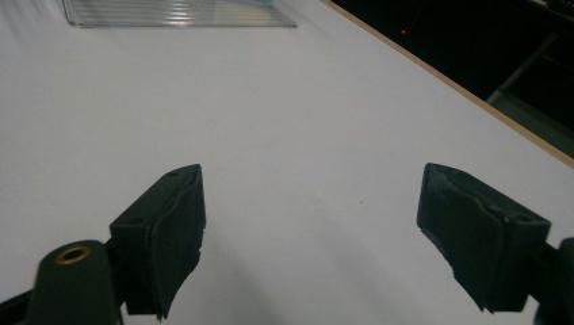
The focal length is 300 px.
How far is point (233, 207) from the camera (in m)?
0.16
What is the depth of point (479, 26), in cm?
144.2
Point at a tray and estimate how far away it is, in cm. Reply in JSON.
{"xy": [175, 14], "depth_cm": 30.3}
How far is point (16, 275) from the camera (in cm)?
11.2
